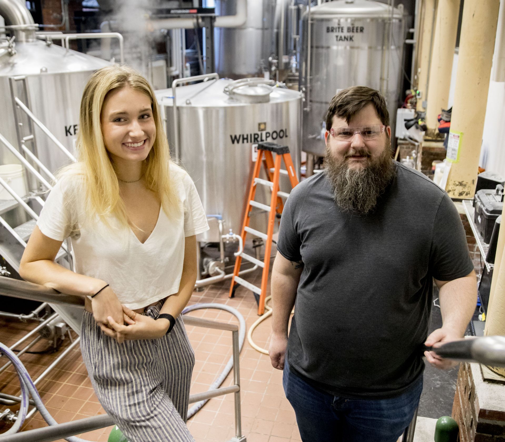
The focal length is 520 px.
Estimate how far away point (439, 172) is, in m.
4.41
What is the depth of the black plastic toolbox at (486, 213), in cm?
282.2
